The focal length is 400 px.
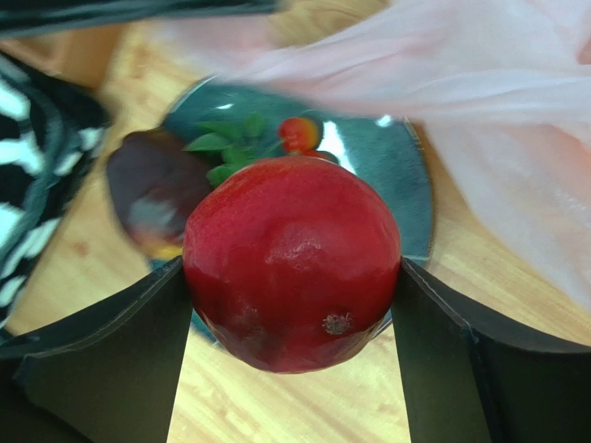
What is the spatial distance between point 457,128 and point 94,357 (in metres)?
0.244

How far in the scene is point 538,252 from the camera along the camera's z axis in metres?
0.257

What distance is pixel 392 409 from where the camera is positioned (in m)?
0.291

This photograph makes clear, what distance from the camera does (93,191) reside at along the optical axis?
337mm

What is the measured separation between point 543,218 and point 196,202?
0.215 metres

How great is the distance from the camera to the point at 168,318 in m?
0.115

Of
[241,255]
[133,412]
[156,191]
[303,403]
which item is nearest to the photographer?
[133,412]

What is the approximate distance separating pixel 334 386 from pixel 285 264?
224mm

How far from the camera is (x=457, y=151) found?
0.850 feet

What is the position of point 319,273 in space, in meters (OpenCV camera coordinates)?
(0.007, 0.014, 0.110)

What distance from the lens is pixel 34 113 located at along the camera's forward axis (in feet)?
0.955

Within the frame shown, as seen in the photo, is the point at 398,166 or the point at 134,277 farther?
the point at 134,277

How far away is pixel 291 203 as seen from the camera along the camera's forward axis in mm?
115

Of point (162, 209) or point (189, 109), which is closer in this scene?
point (162, 209)

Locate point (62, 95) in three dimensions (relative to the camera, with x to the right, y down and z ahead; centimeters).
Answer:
(-18.0, -9.7, 30.0)

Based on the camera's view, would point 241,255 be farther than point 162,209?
No

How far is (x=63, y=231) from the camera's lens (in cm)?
34.9

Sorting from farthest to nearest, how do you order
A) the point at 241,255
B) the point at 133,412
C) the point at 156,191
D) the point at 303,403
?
the point at 303,403
the point at 156,191
the point at 241,255
the point at 133,412

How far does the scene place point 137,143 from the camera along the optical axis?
0.791 feet

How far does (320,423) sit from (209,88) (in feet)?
0.861

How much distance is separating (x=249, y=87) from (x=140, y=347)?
21.8 centimetres

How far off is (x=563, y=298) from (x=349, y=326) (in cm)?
21.0

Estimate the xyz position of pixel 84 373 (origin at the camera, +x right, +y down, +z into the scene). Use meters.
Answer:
(-0.038, 0.027, 0.070)
